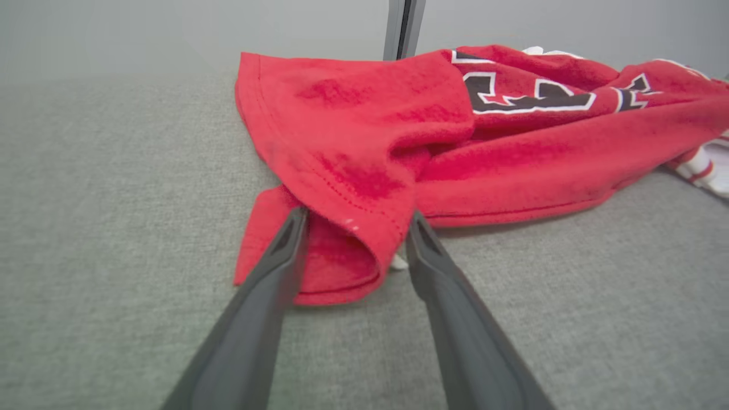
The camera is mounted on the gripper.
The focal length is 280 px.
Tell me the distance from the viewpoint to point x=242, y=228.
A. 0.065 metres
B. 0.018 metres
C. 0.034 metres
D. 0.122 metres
D
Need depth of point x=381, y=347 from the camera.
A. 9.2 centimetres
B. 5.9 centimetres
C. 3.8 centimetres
A
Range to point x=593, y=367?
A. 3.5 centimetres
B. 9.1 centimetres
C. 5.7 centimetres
B
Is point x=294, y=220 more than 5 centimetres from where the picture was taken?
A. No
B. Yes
B
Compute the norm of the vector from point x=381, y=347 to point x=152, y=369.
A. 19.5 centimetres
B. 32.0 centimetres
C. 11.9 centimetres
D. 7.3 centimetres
D
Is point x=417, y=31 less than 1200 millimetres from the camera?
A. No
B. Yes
B
